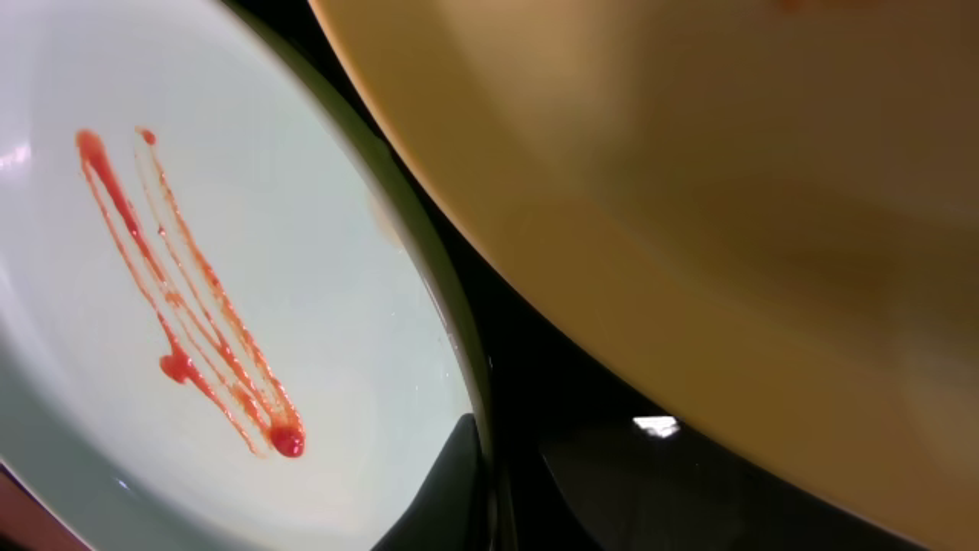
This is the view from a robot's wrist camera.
Compute the distance from the fingertips to the yellow plate at (735, 199). Measure in centimeters. roughly 6.3cm
How far does the camera sit from the blue plate at (306, 228) (centimeters)? roughly 10.2cm
Gripper needs to go left or right to reach the blue plate at (306, 228)? left
What is the vertical displacement of the blue plate at (306, 228) from the gripper axis in the tool frame (centimeters)? up: 3.7cm
